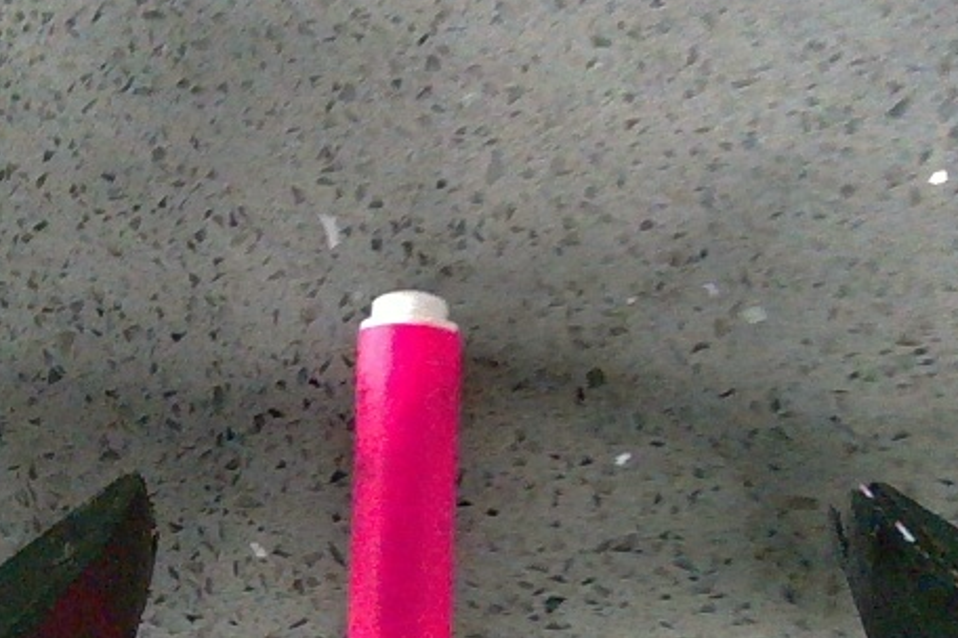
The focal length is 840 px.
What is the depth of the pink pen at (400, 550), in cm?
12.5
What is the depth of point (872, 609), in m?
0.09
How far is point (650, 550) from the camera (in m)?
0.13
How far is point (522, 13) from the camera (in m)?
0.15
